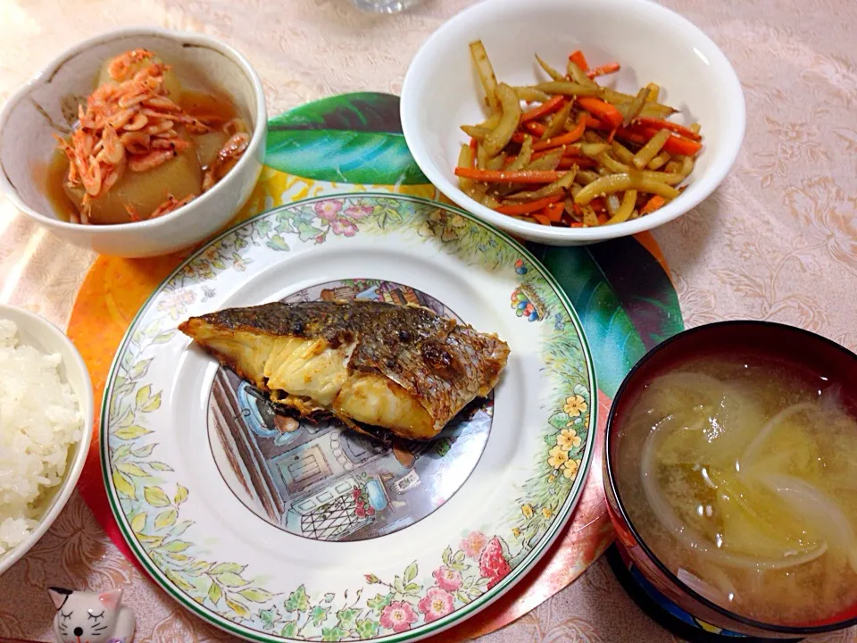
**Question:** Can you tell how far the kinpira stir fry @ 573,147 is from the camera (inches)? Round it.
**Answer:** 15 inches.

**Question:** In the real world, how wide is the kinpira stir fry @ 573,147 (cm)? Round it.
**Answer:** roughly 10 centimetres

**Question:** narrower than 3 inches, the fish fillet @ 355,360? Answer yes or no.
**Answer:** Yes

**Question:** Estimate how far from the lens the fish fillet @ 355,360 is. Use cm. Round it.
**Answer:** It's 33 centimetres away.

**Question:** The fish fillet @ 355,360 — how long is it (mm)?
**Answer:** Maybe 125 millimetres.

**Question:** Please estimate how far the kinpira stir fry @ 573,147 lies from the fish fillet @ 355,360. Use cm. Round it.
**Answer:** My estimate is 14 centimetres.

